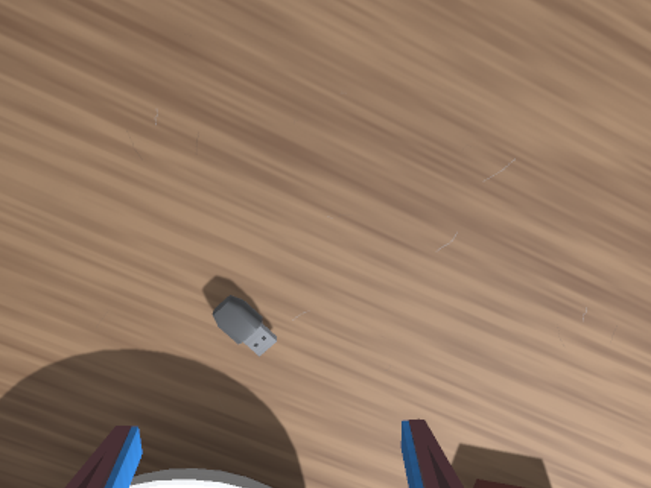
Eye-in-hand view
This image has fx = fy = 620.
<question>What's the camera depth reading for the plug at [244, 324] in mm?</question>
<answer>287 mm.</answer>
<question>How much distance separates the camera from the spot at [122, 196] in mm?</question>
<answer>274 mm or so.</answer>
<question>Looking at this photo, what's the depth of the spot at [431, 102] in mm?</question>
<answer>It's roughly 266 mm from the lens.</answer>
<question>Tell me the distance between the camera and the spot at [222, 316]. Use mm.</question>
<answer>About 286 mm from the camera.</answer>
<question>i need the depth for the spot at [603, 321]
Use mm.</question>
<answer>The spot at [603, 321] sits about 308 mm away.</answer>
